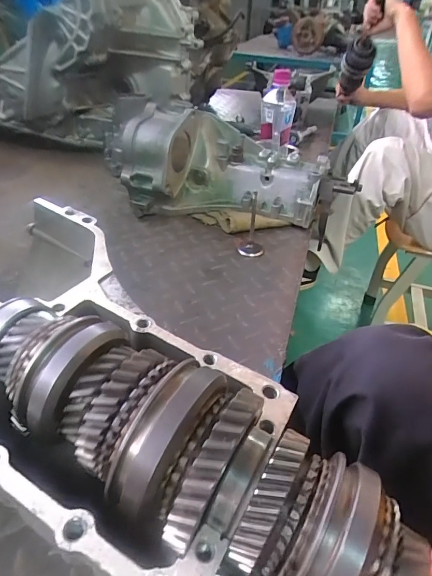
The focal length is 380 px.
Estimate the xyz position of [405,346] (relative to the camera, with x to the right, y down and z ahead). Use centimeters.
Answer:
(15.8, 4.9, 31.9)

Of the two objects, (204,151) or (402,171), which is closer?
(204,151)

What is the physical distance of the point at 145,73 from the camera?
0.81 metres

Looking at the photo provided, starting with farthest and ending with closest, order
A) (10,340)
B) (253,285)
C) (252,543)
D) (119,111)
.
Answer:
(119,111)
(253,285)
(10,340)
(252,543)

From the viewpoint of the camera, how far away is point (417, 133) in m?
1.36

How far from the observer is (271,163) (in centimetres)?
62.5

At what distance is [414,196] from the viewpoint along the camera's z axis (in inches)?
39.05

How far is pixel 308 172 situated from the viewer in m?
0.61

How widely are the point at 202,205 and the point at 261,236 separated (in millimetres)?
122

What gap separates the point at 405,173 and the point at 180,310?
80.8 centimetres

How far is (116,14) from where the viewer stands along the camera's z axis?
73.4 centimetres

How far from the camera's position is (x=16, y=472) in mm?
177

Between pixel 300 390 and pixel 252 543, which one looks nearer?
pixel 252 543

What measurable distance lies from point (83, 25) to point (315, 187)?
0.55 meters

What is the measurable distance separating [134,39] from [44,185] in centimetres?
36.0

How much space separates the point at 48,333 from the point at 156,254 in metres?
0.36

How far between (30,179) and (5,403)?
26.00 inches

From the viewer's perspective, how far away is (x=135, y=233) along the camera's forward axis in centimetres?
59.5

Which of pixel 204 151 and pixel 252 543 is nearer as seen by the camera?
pixel 252 543

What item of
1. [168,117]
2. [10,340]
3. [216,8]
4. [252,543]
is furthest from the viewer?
[216,8]

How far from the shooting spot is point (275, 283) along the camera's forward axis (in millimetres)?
508

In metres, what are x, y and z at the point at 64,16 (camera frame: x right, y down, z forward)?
(-0.282, -0.506, 0.713)

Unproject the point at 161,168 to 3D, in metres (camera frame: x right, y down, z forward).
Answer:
(-0.085, -0.185, 0.594)
